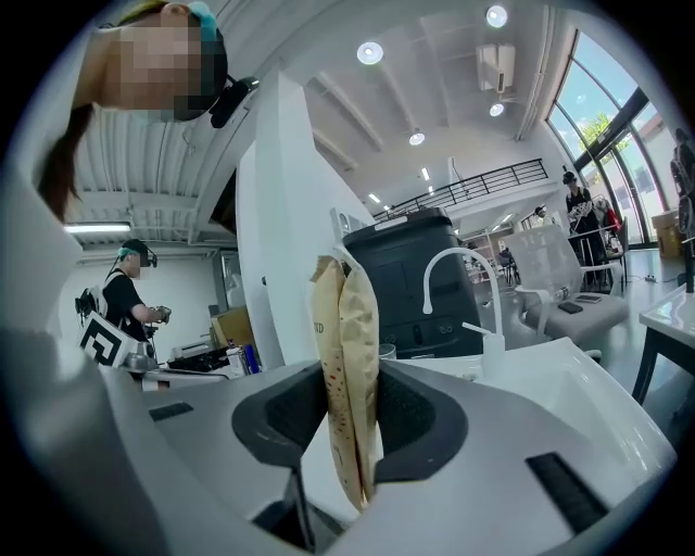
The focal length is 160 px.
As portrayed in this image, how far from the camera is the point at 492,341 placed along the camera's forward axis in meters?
0.32

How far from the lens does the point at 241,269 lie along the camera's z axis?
4.174 feet

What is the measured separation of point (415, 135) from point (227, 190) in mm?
5173

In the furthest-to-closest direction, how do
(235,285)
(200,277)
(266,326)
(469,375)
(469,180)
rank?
1. (469,180)
2. (200,277)
3. (235,285)
4. (266,326)
5. (469,375)

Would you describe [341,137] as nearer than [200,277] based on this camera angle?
No

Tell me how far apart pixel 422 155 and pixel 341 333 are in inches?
257.68

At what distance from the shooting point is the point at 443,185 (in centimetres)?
465.5

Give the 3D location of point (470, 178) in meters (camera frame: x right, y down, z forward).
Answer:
(3.782, -3.161, 4.028)

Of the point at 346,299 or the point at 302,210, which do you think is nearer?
the point at 346,299

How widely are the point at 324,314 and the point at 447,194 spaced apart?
6.13m

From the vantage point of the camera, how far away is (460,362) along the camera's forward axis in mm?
421

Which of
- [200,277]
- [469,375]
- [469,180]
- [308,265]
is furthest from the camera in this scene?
[469,180]

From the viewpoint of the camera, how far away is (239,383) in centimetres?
6.0

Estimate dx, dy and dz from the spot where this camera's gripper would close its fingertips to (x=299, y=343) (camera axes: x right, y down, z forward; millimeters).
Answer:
(-169, 169, 416)

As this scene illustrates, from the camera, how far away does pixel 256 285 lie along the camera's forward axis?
4.231 ft

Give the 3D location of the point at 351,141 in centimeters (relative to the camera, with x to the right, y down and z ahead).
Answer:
(0.9, -438.0, 435.5)

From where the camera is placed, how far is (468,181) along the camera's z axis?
414.7 centimetres

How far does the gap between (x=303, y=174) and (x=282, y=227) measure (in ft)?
0.93

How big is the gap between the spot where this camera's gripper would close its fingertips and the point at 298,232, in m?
0.50

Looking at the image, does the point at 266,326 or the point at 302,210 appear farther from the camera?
the point at 266,326

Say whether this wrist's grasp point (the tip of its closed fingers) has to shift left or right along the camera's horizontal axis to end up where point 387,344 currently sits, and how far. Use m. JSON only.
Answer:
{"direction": "right", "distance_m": 0.130}

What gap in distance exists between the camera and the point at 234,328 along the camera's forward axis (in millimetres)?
1193

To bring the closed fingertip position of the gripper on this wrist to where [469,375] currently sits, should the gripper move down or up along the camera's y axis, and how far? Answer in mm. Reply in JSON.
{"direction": "down", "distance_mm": 218}

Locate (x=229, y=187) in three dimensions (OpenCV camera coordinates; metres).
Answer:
(-1.580, -1.190, 1.688)

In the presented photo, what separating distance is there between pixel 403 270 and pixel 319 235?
1.198 ft

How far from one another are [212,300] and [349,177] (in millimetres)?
5940

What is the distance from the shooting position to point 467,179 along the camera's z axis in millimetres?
4100
